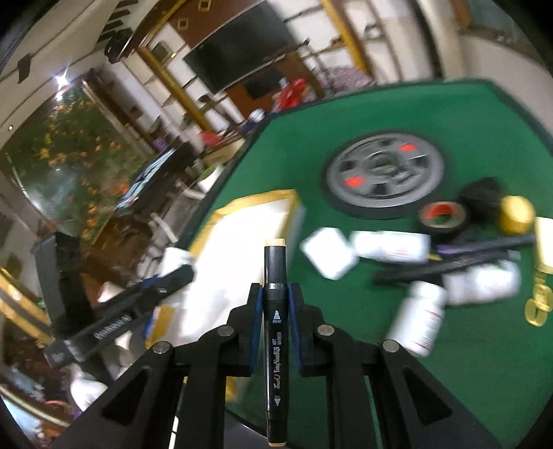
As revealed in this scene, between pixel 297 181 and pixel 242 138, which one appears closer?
pixel 297 181

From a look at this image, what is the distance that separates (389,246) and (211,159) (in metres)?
2.746

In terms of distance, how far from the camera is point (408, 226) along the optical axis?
0.721 feet

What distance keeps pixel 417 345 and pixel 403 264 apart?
0.082 meters

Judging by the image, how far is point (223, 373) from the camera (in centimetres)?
6.3

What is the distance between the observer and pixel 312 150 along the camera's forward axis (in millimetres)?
429

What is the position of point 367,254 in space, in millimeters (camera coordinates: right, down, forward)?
(94, 22, 204)

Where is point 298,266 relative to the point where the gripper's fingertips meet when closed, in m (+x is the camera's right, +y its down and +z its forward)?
(0.028, 0.008, 0.141)

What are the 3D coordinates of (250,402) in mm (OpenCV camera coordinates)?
(-29, 191, 181)

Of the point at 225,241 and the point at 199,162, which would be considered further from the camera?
the point at 199,162

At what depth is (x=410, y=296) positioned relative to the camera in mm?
157

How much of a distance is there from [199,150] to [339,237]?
311.3 cm

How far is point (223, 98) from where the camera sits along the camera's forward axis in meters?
2.186

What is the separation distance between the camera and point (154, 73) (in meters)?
1.868

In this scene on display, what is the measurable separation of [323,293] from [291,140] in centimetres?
42.4

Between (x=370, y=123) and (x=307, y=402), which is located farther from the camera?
(x=370, y=123)

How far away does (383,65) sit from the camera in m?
1.355

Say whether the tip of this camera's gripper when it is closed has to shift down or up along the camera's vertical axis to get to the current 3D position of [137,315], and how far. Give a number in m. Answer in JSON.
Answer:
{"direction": "down", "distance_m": 0.026}

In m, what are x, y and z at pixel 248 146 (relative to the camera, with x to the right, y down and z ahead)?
(-0.089, -0.278, 0.643)

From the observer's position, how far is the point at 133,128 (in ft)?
8.030

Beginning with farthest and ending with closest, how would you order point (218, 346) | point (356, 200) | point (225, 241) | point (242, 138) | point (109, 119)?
point (109, 119) > point (242, 138) > point (225, 241) > point (356, 200) > point (218, 346)

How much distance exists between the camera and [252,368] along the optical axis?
67 mm

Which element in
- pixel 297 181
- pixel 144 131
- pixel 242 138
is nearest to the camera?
pixel 297 181

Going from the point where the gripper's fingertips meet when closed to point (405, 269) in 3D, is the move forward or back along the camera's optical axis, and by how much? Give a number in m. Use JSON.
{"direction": "forward", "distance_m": 0.043}

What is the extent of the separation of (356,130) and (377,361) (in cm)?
45.3

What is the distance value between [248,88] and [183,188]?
1351 mm

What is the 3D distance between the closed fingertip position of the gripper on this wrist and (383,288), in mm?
132
